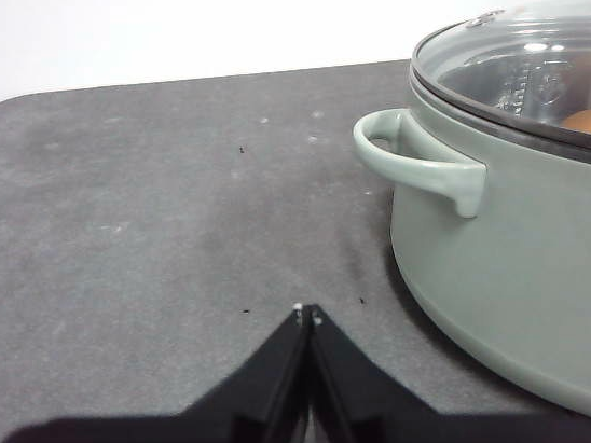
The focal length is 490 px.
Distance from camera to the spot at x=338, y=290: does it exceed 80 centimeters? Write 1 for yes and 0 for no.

0

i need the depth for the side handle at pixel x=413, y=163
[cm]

19.3 centimeters.

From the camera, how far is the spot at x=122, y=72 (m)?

0.728 meters.

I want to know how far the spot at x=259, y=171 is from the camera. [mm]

469 millimeters.

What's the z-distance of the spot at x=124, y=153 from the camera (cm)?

52.7 centimeters.

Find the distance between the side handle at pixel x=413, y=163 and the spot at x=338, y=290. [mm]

144 millimeters.

